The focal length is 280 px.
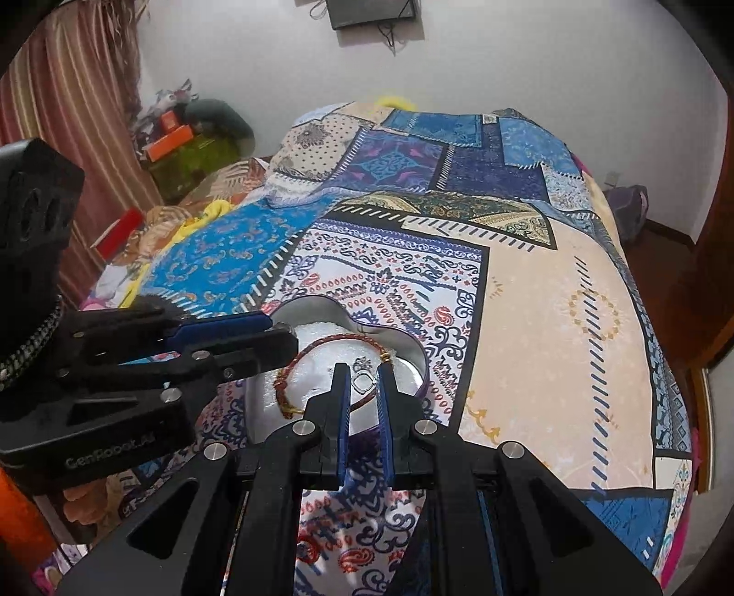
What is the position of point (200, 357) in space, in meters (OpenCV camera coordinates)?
(-0.058, 0.020, 0.092)

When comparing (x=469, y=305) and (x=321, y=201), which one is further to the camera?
(x=321, y=201)

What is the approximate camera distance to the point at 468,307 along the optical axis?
0.646 feet

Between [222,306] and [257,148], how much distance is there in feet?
5.63

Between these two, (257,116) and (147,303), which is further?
(257,116)

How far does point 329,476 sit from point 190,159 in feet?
5.58

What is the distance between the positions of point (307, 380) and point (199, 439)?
89 mm

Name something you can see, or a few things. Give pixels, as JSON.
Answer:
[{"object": "small square silver ring", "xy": [362, 381]}]

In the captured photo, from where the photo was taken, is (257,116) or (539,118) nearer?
(539,118)

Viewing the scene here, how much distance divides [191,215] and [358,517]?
1.05 m

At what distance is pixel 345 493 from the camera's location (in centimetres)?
11.9

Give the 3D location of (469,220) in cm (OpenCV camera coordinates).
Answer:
(11.1, -8.2, 25.9)

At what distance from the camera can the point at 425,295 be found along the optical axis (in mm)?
209

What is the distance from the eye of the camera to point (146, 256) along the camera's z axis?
0.71m

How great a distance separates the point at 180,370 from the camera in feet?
0.27

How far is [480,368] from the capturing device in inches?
6.51

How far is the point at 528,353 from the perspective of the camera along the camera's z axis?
166mm

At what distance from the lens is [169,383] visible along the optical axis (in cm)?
7.7
